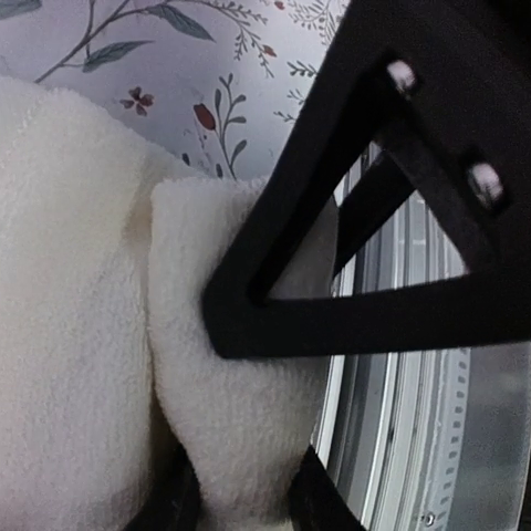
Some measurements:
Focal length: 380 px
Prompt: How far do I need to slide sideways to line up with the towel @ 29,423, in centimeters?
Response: left 4.8 centimeters

